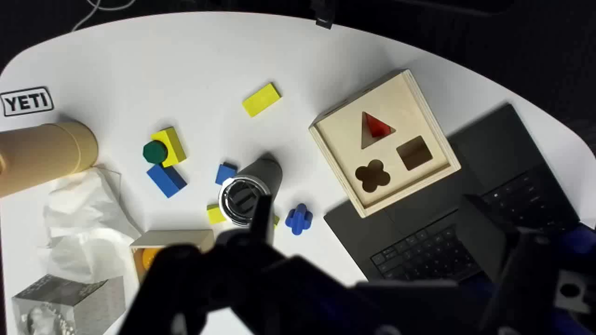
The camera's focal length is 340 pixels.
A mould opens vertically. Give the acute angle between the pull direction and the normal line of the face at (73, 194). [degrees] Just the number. 23
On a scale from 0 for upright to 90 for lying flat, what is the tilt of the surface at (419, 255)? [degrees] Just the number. 88
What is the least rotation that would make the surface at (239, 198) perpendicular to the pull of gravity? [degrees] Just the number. 8
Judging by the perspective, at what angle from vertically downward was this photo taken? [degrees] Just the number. 17
